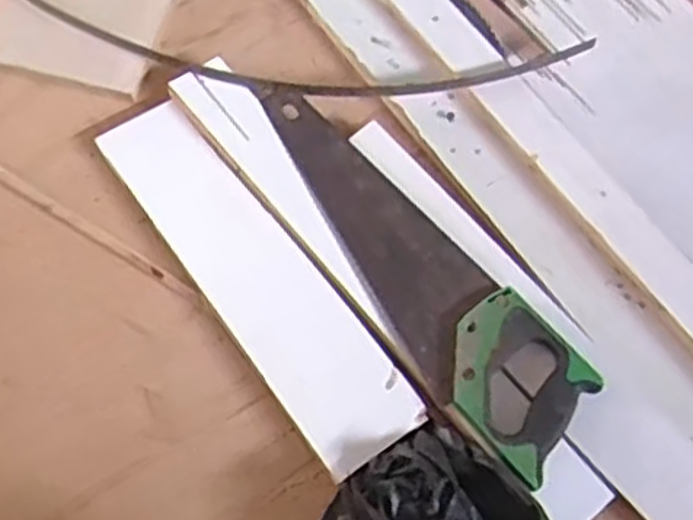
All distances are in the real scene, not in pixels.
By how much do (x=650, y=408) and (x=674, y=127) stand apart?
317 mm

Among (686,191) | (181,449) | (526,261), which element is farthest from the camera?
(686,191)

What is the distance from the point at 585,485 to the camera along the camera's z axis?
2.461 ft

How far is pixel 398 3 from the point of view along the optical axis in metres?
0.927

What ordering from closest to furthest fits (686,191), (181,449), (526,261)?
(181,449) < (526,261) < (686,191)

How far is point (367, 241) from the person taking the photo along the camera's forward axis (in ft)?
2.647

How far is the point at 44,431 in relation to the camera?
2.473ft

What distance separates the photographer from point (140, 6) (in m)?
0.940

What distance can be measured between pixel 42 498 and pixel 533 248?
1.601 feet

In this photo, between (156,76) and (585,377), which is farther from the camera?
(156,76)

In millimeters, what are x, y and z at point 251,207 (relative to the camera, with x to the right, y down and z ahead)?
(-91, -50, 837)

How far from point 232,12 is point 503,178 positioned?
13.94 inches

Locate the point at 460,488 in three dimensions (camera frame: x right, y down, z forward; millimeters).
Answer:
(91, 182, 698)

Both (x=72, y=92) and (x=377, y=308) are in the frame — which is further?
(x=72, y=92)

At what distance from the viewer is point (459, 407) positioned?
0.752 meters

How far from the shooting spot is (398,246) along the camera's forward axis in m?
0.802

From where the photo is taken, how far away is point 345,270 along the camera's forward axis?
31.73 inches

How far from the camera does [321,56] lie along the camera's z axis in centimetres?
93.2

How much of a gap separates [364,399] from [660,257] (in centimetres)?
31.3

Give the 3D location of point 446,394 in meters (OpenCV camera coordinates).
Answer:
(0.087, 0.116, 0.759)

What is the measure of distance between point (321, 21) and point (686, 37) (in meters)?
0.385

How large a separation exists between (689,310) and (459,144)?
272 mm

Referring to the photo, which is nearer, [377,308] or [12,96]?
[377,308]
